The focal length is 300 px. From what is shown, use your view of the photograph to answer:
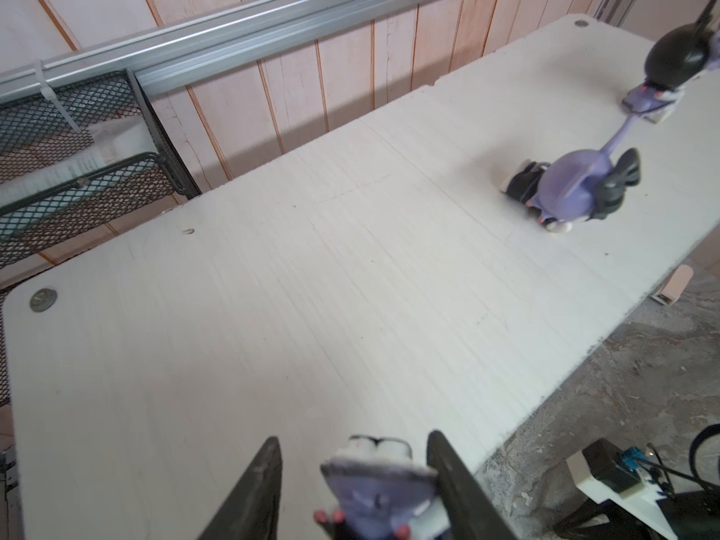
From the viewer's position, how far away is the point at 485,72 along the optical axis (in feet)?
0.820

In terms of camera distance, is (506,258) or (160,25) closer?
(506,258)

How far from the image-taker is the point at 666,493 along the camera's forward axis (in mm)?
281

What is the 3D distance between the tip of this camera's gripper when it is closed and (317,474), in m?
0.030

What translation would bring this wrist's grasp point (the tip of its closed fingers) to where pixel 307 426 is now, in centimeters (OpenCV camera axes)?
(-2.0, 0.7, 2.6)

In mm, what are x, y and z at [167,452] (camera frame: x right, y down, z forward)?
(-75, 67, 116)

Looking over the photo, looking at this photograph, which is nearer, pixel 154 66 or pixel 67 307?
pixel 67 307

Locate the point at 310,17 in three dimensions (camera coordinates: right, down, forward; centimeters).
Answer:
(-4.5, -21.2, 27.6)

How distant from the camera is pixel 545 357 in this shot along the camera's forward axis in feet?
0.439

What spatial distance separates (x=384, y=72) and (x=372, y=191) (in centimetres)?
28.4

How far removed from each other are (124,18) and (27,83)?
7.8 centimetres

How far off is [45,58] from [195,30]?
0.101 meters

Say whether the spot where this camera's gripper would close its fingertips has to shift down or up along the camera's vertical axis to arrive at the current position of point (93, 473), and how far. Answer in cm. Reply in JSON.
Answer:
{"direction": "down", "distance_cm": 2.1}

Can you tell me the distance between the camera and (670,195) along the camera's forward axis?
183 mm

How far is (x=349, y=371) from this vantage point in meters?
0.131

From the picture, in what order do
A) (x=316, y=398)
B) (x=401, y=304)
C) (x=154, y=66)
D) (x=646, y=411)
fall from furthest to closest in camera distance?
(x=646, y=411)
(x=154, y=66)
(x=401, y=304)
(x=316, y=398)

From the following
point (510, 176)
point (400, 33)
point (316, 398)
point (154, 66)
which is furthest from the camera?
point (400, 33)

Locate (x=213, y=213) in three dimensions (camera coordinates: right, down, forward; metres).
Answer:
(-0.088, -0.031, 0.181)

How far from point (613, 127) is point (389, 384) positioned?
0.230 meters

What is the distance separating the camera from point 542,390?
12.7cm

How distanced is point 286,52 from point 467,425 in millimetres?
343

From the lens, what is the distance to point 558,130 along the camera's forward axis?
0.212 m

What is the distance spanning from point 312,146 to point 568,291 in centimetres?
17.4

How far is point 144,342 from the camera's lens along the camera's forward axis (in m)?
0.139

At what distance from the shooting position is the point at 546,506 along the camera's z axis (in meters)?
0.385

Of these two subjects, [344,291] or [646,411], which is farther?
[646,411]

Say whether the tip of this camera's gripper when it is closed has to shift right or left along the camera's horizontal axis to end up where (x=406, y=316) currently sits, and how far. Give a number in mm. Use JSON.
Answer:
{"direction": "right", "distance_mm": 23}
